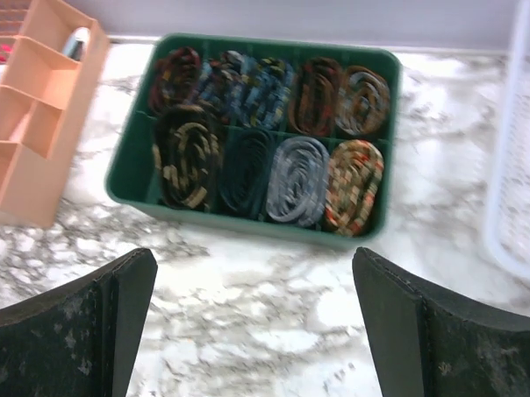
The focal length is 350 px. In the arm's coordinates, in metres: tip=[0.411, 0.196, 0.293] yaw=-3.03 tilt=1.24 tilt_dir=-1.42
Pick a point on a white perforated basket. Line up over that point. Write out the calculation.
White perforated basket: at (512, 236)
Spot straight below the gripper: (286, 312)
Offset right in the image ≈ 0.270 m
Offset up in the image ≈ 0.080 m
Image right, in the arm's axes = (cos(yaw), sin(yaw)) = (cos(-3.03), sin(-3.03)) = (-0.994, -0.111)
Image up, in the arm's axes = (-sin(yaw), cos(yaw)) = (0.111, -0.994)
Move = offset right × image right + offset up × image up = 0.270 × (-0.994, -0.111) + 0.080 × (0.111, -0.994) = (-0.260, -0.109) m
New position = tip + move = (0.411, 0.196) + (-0.260, -0.109) = (0.151, 0.087) m
Length of the move = √((-0.260)² + (-0.109)²) = 0.282 m
Lined up before moving (within 0.02 m)? 0.282 ≥ 0.02, so no
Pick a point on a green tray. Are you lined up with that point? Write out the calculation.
Green tray: at (132, 180)
Spot straight below the gripper: (286, 312)
Offset right in the image ≈ -0.181 m
Offset up in the image ≈ 0.156 m
Image right, in the arm's axes = (cos(yaw), sin(yaw)) = (cos(-3.03), sin(-3.03)) = (-0.994, -0.111)
Image up, in the arm's axes = (-sin(yaw), cos(yaw)) = (0.111, -0.994)
Move = offset right × image right + offset up × image up = -0.181 × (-0.994, -0.111) + 0.156 × (0.111, -0.994) = (0.197, -0.135) m
New position = tip + move = (0.411, 0.196) + (0.197, -0.135) = (0.608, 0.061) m
Length of the move = √(0.197² + (-0.135)²) = 0.239 m
Lined up (within 0.02 m)? 0.239 ≥ 0.02, so no
